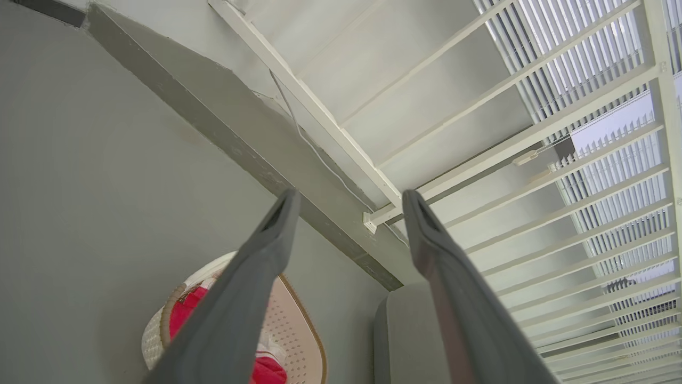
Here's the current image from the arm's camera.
Prompt: Does the basket at <296, 330> sit beyond the 8.4 inches mark from the camera? Write 1 for yes and 0 for no.
Response: 1

Prompt: For this image, is the camera closer to pixel <482, 172> or not, when compared with pixel <525, 48>? Write 1 for yes and 0 for no.
Response: 0

Prompt: Between pixel <435, 186> and pixel <515, 239>, which is nearer the lens?
Response: pixel <435, 186>

Prompt: Does pixel <118, 74> or pixel <433, 20> sit farther from the camera?
Response: pixel <433, 20>

Prompt: Depth reading at pixel <622, 47>?
Response: 27.3 inches

